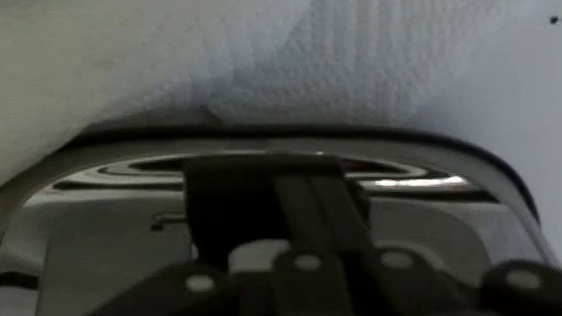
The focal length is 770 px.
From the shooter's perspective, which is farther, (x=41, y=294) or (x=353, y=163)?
(x=353, y=163)

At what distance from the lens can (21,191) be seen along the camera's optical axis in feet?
0.717

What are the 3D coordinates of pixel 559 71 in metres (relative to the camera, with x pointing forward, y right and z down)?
(0.252, 0.084, -0.027)

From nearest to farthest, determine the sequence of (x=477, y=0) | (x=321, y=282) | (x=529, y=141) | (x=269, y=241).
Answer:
(x=321, y=282) → (x=269, y=241) → (x=477, y=0) → (x=529, y=141)

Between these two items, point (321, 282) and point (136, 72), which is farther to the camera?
point (136, 72)

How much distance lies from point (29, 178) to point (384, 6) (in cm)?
11.8

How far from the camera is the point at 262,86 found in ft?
0.794

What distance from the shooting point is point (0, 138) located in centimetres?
23.3

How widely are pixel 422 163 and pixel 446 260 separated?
43mm

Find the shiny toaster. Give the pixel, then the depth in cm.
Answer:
[112,262], 19.3 cm

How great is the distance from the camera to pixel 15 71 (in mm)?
229

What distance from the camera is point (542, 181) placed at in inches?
10.51

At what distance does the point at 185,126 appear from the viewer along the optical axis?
241 mm

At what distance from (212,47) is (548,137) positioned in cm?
11.2

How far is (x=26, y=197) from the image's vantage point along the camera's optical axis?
0.214 metres

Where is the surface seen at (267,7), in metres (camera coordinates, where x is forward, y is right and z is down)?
(0.231, -0.004, -0.045)

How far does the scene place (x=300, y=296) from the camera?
0.119m
